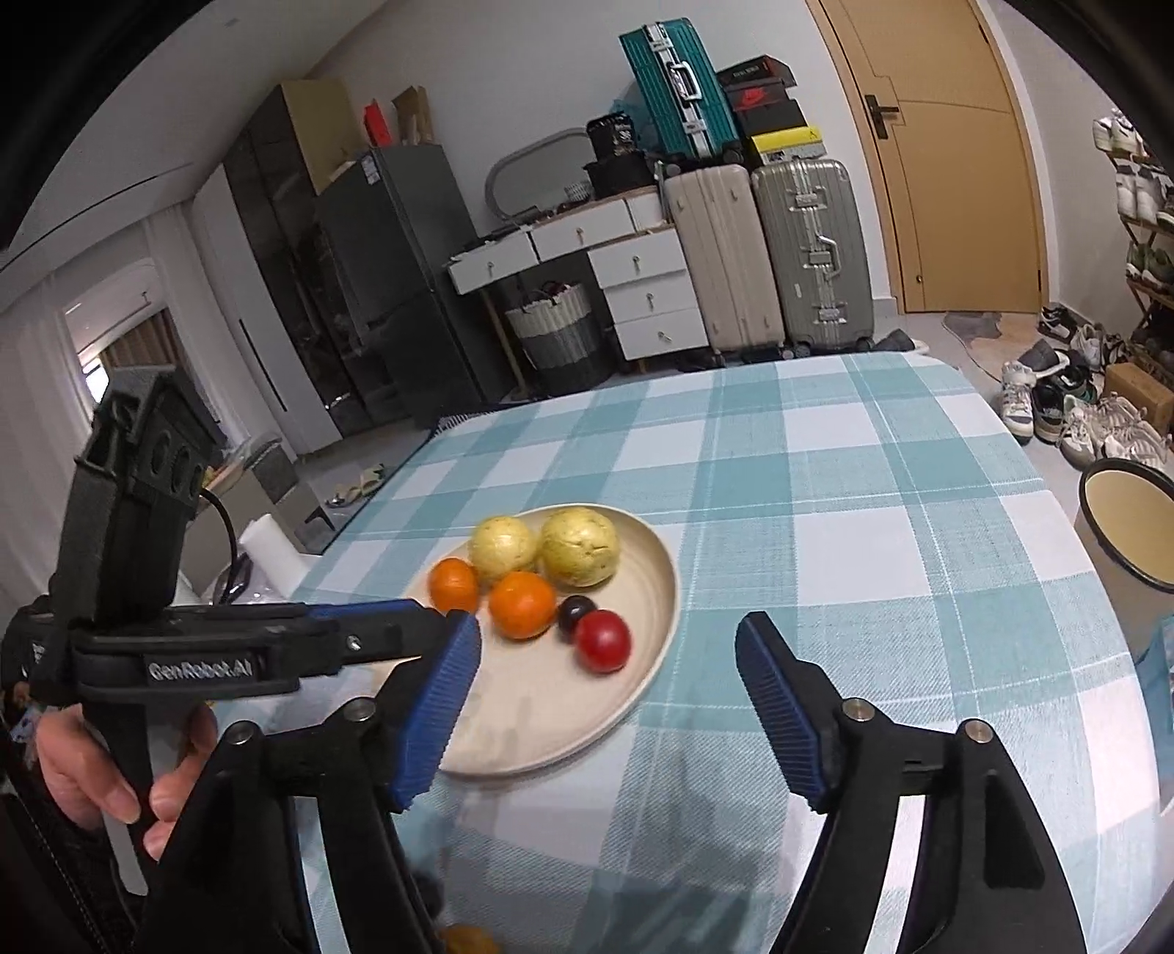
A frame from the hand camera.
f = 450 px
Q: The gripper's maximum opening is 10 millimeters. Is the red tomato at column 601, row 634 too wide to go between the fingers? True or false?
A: True.
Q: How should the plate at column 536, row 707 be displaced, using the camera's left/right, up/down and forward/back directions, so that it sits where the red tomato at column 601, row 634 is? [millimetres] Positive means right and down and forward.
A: (34, -43, -5)
